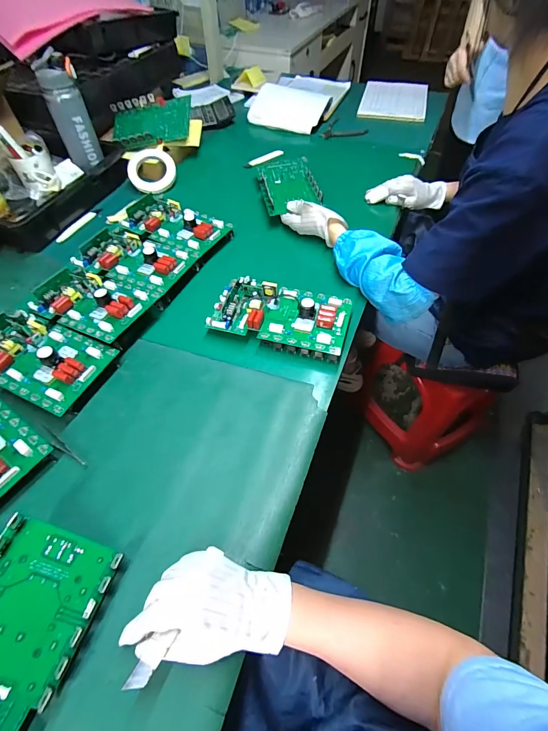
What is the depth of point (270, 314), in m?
0.557
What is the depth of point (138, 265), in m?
0.635
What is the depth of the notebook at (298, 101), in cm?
111.9
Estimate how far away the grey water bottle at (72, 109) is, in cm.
77.0
